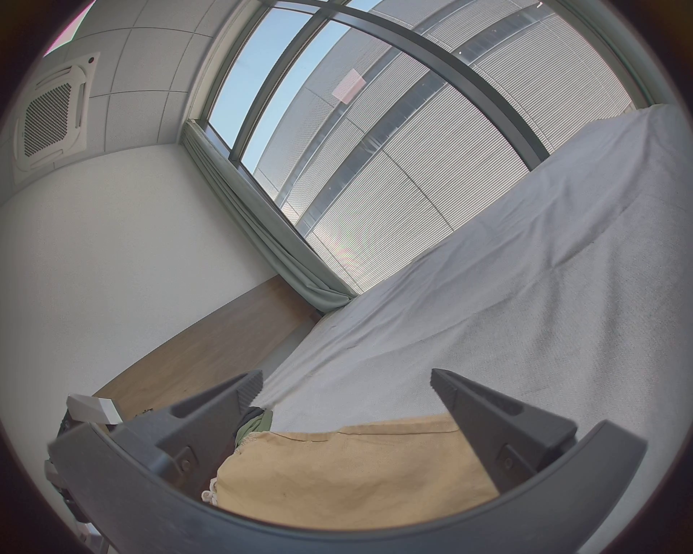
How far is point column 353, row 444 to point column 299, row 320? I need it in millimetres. 1134 millimetres.
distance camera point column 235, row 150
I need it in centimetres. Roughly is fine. 130 centimetres.
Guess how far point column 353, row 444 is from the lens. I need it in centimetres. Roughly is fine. 19 centimetres.
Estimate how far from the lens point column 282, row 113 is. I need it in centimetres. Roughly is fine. 105 centimetres.
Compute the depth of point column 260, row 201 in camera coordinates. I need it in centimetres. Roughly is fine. 121 centimetres.
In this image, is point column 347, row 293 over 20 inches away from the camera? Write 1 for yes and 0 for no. 1
